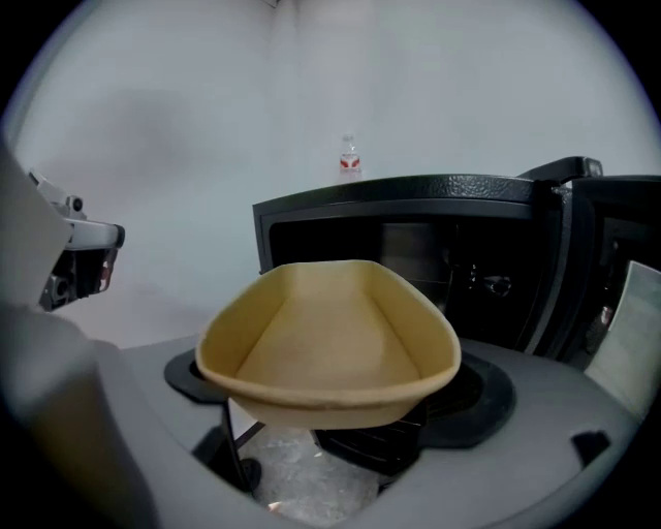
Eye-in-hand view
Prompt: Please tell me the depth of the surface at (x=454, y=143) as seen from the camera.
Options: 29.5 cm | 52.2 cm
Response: 29.5 cm

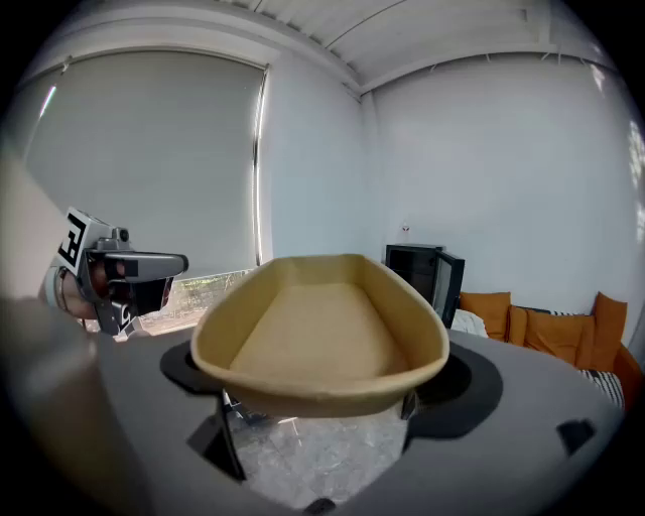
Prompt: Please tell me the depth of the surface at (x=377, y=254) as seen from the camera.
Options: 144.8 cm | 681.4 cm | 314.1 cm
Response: 144.8 cm

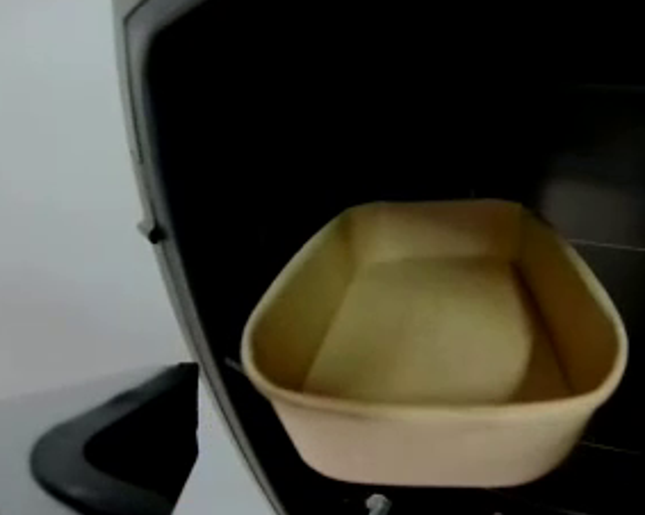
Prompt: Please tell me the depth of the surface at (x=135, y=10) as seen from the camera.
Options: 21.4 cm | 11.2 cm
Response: 11.2 cm

